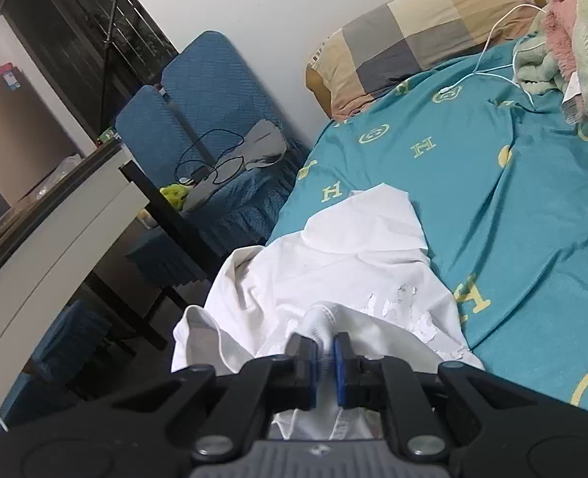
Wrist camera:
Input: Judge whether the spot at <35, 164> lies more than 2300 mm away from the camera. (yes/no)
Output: no
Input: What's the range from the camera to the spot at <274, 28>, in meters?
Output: 1.188 m
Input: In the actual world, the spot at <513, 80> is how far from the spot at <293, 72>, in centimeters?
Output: 88.6 cm
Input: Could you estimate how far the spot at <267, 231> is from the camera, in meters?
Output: 1.233 m
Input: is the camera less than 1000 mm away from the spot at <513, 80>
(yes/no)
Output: yes
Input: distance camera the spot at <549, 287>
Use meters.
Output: 0.250 m
